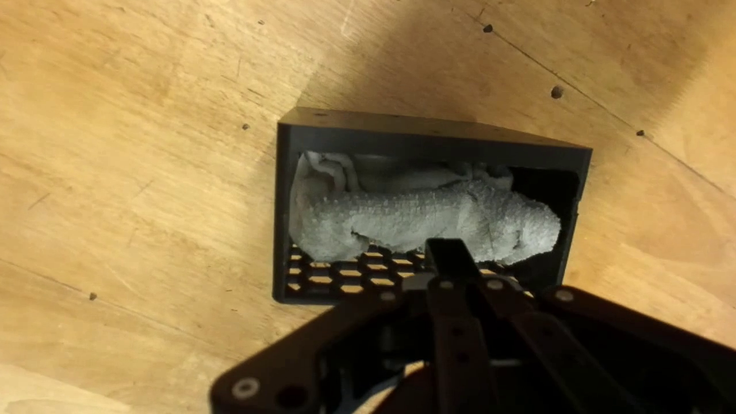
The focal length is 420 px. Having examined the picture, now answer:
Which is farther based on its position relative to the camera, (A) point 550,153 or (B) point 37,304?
(B) point 37,304

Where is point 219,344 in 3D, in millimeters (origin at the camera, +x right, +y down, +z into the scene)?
(-119, 107, 334)

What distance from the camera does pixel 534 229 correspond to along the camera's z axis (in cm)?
19.0

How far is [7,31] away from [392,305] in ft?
0.99

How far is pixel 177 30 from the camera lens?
0.883ft

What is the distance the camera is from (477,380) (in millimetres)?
79

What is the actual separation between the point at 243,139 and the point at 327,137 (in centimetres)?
14.9

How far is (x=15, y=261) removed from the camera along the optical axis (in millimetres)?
297

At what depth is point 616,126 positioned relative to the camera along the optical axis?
322mm

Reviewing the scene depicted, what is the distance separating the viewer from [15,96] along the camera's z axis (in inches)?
10.57

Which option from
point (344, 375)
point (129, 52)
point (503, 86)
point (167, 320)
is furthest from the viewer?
point (167, 320)

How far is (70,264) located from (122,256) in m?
0.04

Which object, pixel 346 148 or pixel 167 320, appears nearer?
pixel 346 148

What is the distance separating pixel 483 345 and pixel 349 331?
32mm

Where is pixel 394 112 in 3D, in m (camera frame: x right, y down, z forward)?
(0.017, -0.069, 0.300)

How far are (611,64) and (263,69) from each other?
24.9cm

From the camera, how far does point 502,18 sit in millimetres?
290

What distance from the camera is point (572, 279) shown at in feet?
1.17

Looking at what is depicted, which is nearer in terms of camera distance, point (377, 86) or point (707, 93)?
point (377, 86)

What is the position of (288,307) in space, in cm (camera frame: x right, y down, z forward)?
(-6.5, 7.9, 33.6)

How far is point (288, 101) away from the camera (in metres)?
0.29

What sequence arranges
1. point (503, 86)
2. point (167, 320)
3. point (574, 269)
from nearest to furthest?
1. point (503, 86)
2. point (167, 320)
3. point (574, 269)

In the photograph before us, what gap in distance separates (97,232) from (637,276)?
1.406 feet
